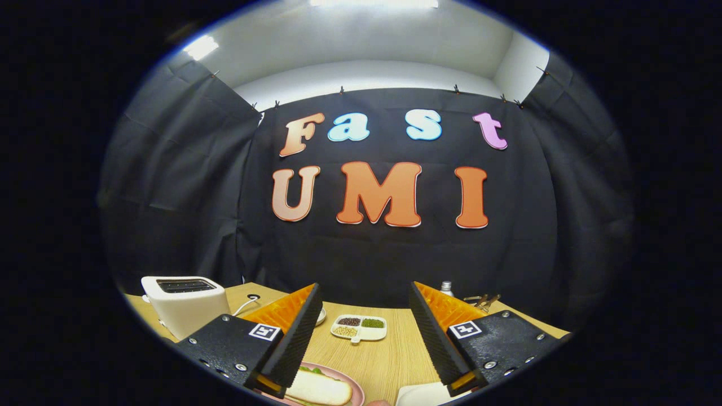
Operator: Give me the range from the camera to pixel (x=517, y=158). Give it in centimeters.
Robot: Around 72.5 centimeters.
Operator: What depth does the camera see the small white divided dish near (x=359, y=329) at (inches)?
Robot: Around 16.4 inches.
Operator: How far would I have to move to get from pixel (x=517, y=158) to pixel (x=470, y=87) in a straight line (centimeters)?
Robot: Around 83.7 centimeters.
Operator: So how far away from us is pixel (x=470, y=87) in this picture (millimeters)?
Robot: Around 974 millimeters.
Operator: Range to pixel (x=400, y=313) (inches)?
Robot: Around 21.9 inches.
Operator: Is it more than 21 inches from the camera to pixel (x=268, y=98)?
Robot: Yes.
